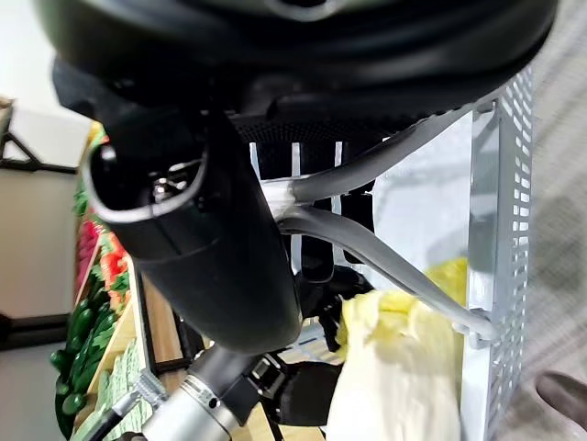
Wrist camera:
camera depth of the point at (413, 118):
6 cm.
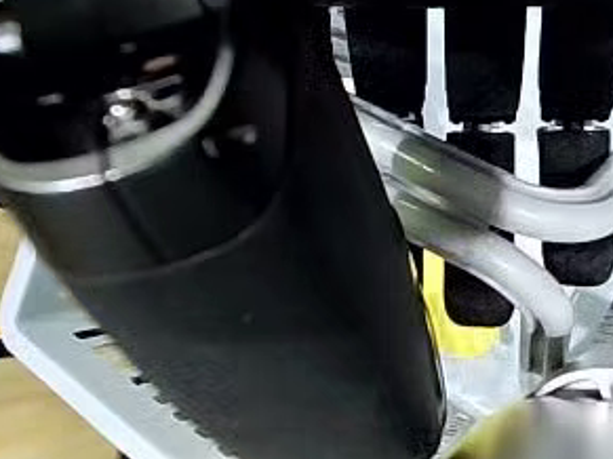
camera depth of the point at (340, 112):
6 cm.
